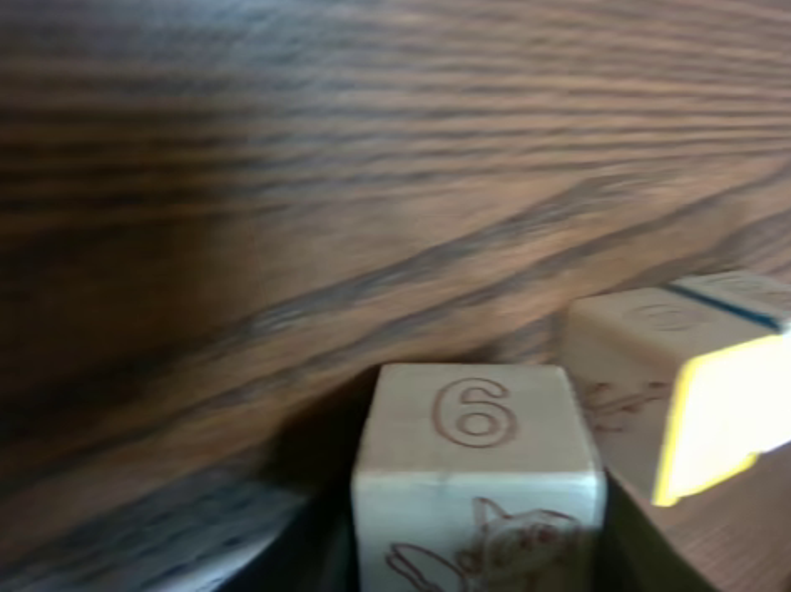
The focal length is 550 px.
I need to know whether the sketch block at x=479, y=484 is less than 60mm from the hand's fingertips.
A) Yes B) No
A) Yes
